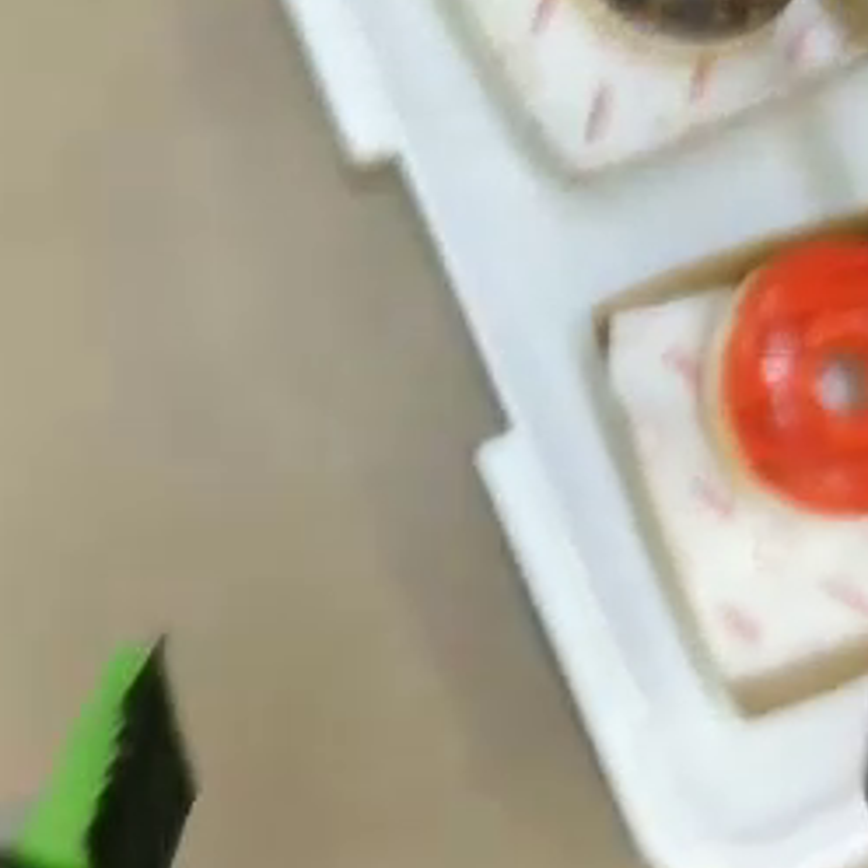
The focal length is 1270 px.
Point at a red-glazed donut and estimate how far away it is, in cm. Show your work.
Position in the image: (838, 365)
Edges: (843, 239), (843, 516)
Size in pixels = 516 - 239 = 277 px
Real size ≈ 9.1 cm
Depth = focal length · real size / size in pixels = 1270 · 9.1 / 277 = 41.7 cm
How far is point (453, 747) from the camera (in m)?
0.40
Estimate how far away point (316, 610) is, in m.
0.40
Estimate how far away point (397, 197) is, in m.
0.42
